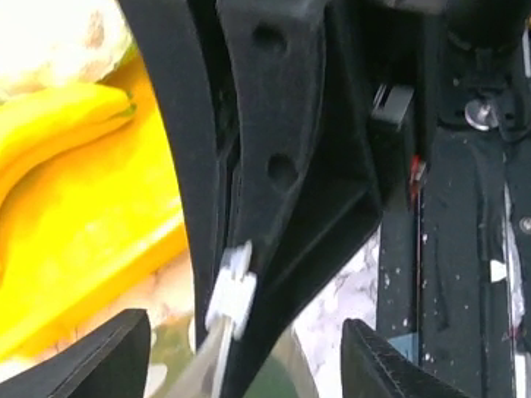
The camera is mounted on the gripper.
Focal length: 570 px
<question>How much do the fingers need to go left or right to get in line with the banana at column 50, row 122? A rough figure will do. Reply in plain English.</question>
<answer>The left/right gap between the gripper fingers and the banana measures 14 cm left.</answer>
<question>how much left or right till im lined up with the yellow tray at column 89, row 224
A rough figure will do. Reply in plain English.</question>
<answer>Seen from the wrist camera, the yellow tray is offset from the fingertips by 12 cm left.</answer>
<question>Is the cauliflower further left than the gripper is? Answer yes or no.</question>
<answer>yes</answer>
